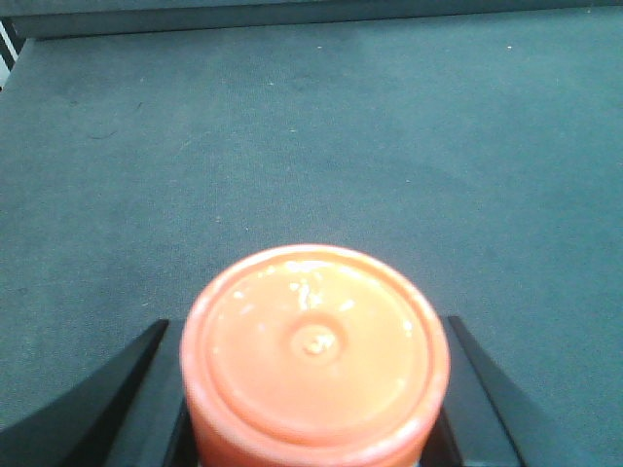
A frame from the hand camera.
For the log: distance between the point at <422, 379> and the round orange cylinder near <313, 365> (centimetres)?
1.8 cm

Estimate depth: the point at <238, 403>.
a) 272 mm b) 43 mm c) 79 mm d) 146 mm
c

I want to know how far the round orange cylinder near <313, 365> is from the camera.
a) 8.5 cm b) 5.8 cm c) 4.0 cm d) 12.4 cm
a

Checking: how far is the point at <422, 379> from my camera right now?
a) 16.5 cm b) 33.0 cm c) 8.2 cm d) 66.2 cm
c

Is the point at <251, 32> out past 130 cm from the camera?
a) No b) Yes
a

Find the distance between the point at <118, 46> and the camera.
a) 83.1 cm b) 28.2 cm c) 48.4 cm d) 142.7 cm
a

